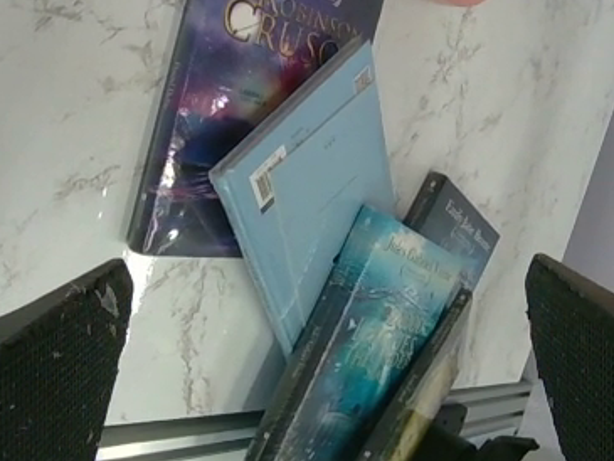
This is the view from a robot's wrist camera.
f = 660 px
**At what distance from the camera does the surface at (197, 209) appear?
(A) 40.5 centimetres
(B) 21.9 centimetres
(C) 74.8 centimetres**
(A) 40.5 centimetres

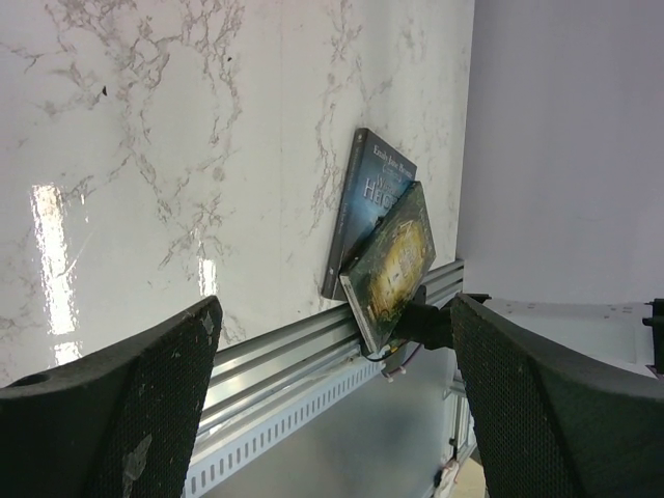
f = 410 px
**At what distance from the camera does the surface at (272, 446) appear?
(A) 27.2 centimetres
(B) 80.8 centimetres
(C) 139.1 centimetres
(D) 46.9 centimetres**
(D) 46.9 centimetres

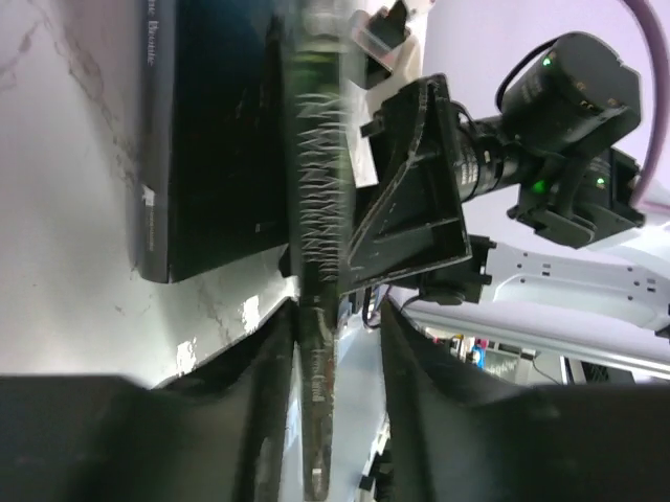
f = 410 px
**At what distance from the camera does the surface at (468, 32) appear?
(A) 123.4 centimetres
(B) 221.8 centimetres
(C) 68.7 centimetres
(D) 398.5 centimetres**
(C) 68.7 centimetres

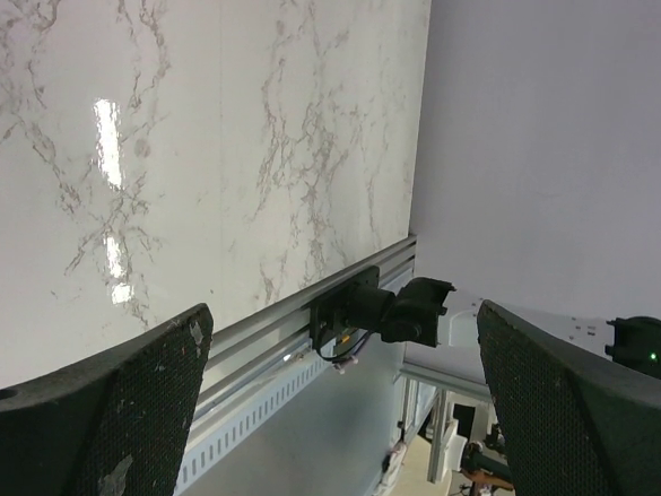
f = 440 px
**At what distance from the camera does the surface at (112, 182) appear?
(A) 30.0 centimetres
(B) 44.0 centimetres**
(A) 30.0 centimetres

